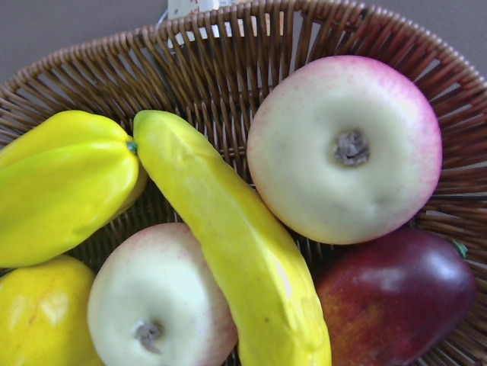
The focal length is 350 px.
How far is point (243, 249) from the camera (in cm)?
14.3
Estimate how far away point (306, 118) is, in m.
0.134
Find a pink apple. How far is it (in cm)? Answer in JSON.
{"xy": [344, 145], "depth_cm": 13.0}
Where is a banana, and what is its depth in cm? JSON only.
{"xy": [254, 258], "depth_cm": 14.1}
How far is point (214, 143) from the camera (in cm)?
20.8
